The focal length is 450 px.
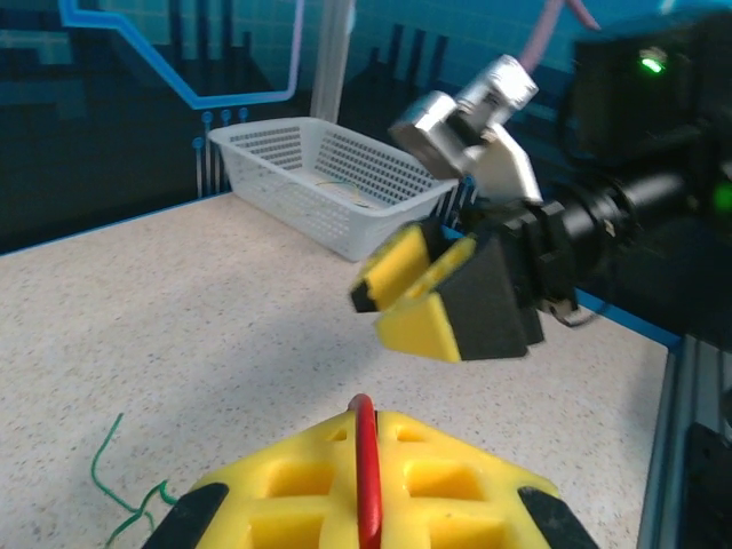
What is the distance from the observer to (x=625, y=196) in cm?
23.9

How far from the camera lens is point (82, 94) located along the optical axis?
21.35 inches

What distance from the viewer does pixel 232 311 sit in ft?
1.704

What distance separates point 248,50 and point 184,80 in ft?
0.411

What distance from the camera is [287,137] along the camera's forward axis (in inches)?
32.82

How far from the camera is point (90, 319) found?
0.467m

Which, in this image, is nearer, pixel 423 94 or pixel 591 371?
pixel 591 371

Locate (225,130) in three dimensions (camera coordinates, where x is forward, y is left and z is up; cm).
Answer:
(72.5, 22.9, 23.4)

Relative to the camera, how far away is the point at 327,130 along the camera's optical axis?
2.827ft

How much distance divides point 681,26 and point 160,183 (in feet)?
2.198

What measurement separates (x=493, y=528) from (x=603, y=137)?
9.19 inches

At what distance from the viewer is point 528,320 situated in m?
0.208

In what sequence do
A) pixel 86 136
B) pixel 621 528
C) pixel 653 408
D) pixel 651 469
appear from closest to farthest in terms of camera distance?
pixel 621 528 < pixel 651 469 < pixel 653 408 < pixel 86 136

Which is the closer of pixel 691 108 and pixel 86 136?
pixel 691 108

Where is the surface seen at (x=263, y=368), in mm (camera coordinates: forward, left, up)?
(456, 105, -97)

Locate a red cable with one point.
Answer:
[366, 480]

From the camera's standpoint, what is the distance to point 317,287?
589mm

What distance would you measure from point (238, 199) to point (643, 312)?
683 mm
